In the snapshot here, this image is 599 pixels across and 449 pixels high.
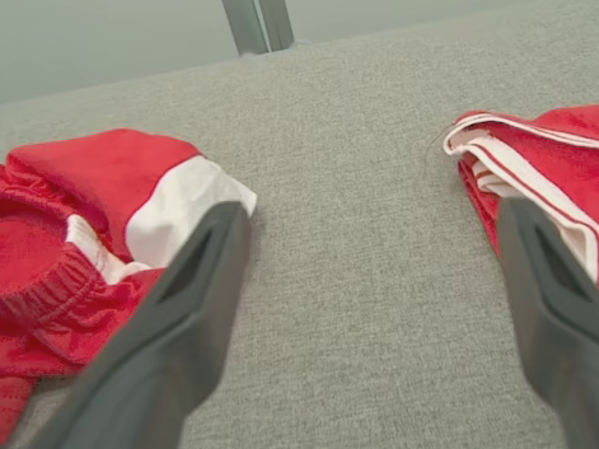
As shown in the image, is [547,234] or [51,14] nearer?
[547,234]

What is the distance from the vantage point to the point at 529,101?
1.141 ft

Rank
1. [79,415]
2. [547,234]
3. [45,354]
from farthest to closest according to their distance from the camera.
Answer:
[45,354], [547,234], [79,415]

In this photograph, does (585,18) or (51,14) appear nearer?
(585,18)

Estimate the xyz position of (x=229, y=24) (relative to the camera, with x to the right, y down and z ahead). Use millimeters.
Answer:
(-86, -248, 772)

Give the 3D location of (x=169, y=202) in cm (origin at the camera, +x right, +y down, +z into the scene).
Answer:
(-5.3, -0.9, 26.7)

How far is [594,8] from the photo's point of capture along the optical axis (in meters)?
0.434

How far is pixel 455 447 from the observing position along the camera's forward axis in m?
0.217

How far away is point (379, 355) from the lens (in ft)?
0.806

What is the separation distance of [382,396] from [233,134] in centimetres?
20.4

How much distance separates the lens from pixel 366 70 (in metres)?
0.424

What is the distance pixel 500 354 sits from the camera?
23.6cm

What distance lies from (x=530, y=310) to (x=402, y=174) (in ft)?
0.776

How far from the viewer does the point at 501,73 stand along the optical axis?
0.381 meters

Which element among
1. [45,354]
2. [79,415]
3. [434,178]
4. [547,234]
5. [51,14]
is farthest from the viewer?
[51,14]

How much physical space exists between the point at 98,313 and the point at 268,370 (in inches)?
2.77

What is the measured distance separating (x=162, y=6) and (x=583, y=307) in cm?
75.5

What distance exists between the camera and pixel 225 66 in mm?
493

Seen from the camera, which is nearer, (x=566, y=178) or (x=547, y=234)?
(x=547, y=234)

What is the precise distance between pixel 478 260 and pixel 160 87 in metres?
0.304

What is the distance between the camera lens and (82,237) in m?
0.265

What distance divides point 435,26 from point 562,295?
420mm

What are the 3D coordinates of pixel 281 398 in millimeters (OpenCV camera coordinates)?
(-6, 65, 242)
